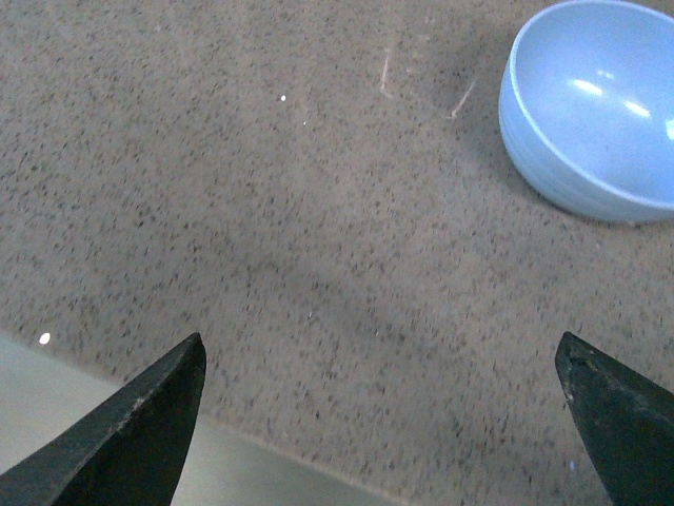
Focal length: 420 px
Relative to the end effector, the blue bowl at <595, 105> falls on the right.
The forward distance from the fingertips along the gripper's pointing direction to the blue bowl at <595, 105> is 0.210 meters.
